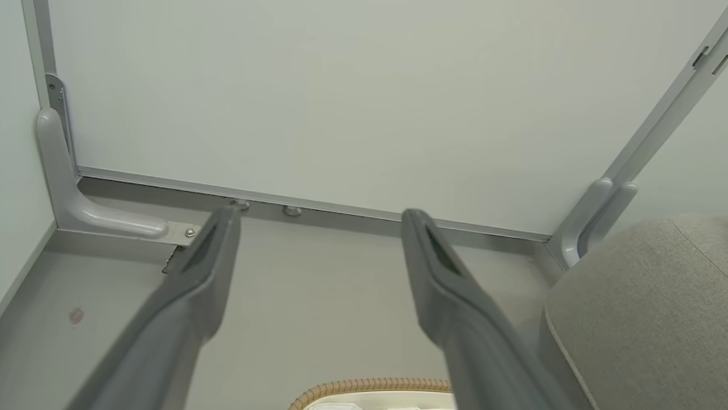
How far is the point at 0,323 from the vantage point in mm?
464

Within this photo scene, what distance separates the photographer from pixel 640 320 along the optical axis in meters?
0.51

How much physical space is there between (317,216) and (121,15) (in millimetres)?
501

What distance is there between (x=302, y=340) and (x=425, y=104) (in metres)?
0.42

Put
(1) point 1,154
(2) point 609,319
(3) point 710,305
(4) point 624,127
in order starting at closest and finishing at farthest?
(1) point 1,154 → (3) point 710,305 → (2) point 609,319 → (4) point 624,127

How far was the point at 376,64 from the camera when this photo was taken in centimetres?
59.8

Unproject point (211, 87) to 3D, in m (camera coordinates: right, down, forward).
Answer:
(-0.225, -0.177, 0.569)

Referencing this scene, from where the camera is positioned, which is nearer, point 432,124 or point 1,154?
point 1,154

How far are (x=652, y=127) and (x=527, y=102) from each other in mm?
263

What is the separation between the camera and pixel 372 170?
72.2 cm

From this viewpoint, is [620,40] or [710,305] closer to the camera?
[710,305]

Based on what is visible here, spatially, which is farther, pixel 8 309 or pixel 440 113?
pixel 440 113

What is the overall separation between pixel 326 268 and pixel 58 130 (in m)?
0.47

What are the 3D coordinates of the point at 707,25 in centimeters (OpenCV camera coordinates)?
(53.3, -27.9, 66.0)

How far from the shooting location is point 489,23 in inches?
23.36

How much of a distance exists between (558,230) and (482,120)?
34.7cm

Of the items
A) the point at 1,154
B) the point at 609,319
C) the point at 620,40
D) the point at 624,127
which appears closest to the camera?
the point at 1,154

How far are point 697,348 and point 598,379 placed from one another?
12.6 centimetres

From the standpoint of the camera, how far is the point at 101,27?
0.49 m

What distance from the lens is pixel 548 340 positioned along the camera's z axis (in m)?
0.64

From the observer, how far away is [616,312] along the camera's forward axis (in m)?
0.54

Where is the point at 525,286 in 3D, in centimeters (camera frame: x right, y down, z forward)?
(32.8, 16.6, 87.0)

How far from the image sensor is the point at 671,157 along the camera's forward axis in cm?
82.2
